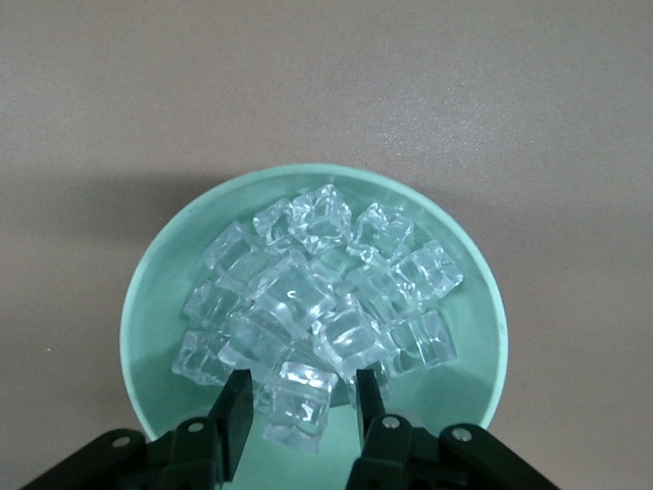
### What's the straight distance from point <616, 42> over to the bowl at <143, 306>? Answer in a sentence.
The estimated distance from the bowl at <143, 306> to point <616, 42> is 8.7 in.

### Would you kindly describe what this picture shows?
A black two-fingered gripper is poised over a pale green bowl holding a pile of clear, ice-like cubes on a plain greyish-brown surface.

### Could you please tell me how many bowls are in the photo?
Just one bowl.

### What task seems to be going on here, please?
The gripper seems to be reaching in to pick up a clear cube from a bowl.

